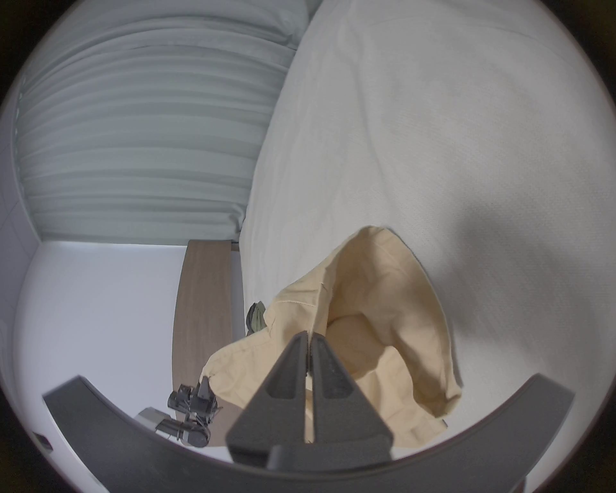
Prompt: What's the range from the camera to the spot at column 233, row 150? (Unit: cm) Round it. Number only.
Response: 93

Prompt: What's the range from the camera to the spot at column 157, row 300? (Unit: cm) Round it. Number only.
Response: 92

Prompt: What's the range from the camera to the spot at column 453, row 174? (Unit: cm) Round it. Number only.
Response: 9

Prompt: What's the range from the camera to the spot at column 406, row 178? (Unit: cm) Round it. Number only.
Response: 13

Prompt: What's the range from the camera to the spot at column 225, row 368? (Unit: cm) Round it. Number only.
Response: 25

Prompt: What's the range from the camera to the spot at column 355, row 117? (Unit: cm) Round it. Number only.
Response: 19

